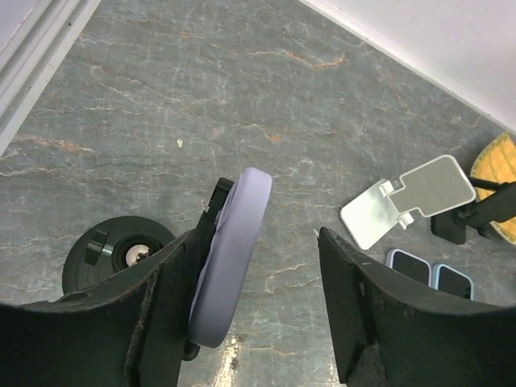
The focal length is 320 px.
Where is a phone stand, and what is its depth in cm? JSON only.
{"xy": [436, 187], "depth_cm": 38.9}
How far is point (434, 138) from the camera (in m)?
0.563
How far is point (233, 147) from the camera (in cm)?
39.9
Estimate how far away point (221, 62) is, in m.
0.427
